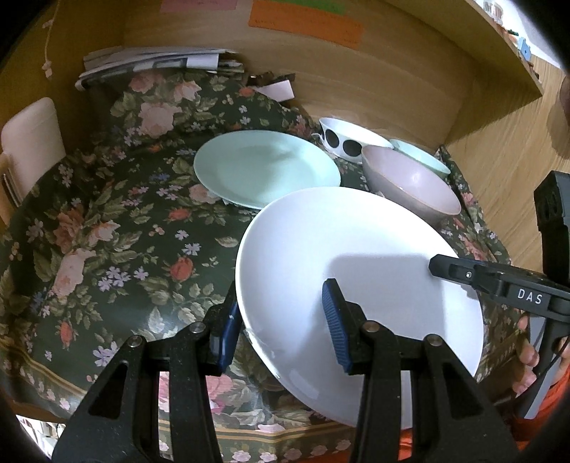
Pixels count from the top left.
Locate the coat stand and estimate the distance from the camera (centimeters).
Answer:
Coat stand not visible.
